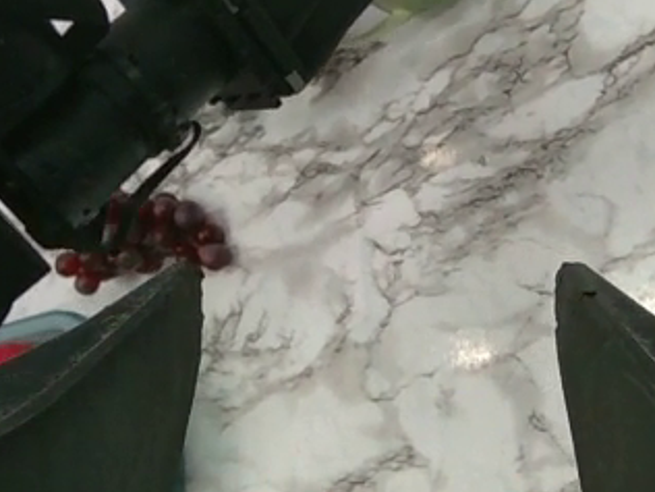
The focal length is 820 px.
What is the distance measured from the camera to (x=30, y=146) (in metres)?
0.33

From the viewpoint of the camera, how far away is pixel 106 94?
0.35 meters

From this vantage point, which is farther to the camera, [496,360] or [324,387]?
[324,387]

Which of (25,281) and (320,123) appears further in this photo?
(320,123)

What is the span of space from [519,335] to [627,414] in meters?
0.36

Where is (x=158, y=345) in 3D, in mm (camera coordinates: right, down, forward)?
(-25, 15, 126)

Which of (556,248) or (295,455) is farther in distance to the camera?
(295,455)

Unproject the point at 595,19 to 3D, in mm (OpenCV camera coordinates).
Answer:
(149, -125, 432)

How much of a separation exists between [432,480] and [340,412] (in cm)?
8.0

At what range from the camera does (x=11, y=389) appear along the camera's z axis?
96 mm

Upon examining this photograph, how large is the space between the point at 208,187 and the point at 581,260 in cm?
32.3

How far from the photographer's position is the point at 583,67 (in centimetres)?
43.6

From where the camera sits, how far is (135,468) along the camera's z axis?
117 millimetres

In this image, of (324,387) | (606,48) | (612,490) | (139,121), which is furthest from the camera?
(324,387)

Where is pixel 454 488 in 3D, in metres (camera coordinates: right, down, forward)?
(0.072, 0.136, 0.465)

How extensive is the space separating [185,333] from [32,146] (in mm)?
220

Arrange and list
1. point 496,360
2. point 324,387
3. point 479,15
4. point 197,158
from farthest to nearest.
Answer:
point 197,158
point 324,387
point 479,15
point 496,360

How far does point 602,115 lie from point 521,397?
0.16 metres

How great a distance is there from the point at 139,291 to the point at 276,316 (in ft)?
1.47

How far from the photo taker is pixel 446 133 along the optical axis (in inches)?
19.49

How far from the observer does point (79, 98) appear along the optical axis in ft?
1.13

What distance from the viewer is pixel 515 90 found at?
1.524ft

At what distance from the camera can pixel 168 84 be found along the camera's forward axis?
1.195ft
